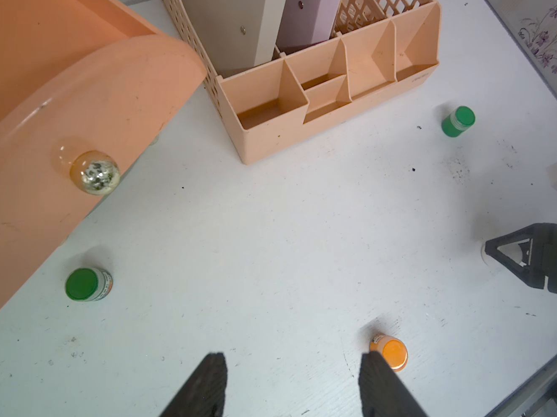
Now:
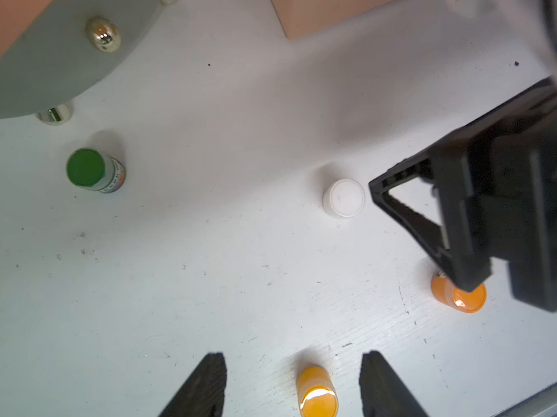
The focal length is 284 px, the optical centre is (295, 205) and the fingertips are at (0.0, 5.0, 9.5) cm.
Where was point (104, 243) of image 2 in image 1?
[92, 345]
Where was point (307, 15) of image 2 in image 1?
[257, 151]
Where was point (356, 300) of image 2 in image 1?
[310, 371]
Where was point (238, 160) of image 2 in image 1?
[207, 261]
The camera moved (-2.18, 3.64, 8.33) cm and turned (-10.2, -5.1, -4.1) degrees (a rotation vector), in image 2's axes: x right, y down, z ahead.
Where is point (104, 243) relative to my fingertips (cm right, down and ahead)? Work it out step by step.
In image 1: (92, 345)
Lens distortion: small
With the camera's turn undone = (92, 345) rotated by (10.2, 5.1, 4.1) degrees = (132, 269)
Parallax in x = 132 − 104 = 28 px
Pixels from centre = 132 − 295 = -163 px
Depth = (focal length × move right − pixels from centre × move ahead) ÷ parallax = (284 × (-2.18) − (-163) × 8.33) ÷ 28 = (-619.12 − (-1357.79)) ÷ 28 = 738.67 ÷ 28 = 26.4 cm
Right of the camera = (x − centre x) × depth ÷ focal length = (104 − 295) × 26.4 ÷ 284 = -17.8 cm
Down from the camera = (y − centre y) × depth ÷ focal length = (243 − 205) × 26.4 ÷ 284 = 3.5 cm
Offset = (right, down, depth) − fingertips = (-17.8, 3.5, 26.4) − (0.0, 5.0, 9.5) = (-17.8, -1.5, 16.9) cm
Between the fingers? no
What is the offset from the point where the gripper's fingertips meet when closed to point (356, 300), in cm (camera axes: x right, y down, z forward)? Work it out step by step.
In image 1: (310, 371)
Lens distortion: small
With the camera's turn undone = (310, 371) rotated by (10.2, 5.1, 4.1) degrees = (324, 311)
Parallax in x = 324 − 356 = -32 px
Pixels from centre = 324 − 295 = 29 px
Depth = (focal length × move right − pixels from centre × move ahead) ÷ parallax = (284 × (-2.18) − 29 × 8.33) ÷ (-32) = (-619.12 − 241.57) ÷ (-32) = -860.69 ÷ (-32) = 26.9 cm
Right of the camera ≈ 5.8 cm
Down from the camera ≈ 8.5 cm
Offset = (right, down, depth) − fingertips = (5.8, 8.5, 26.9) − (0.0, 5.0, 9.5) = (5.8, 3.5, 17.4) cm
Between the fingers? no
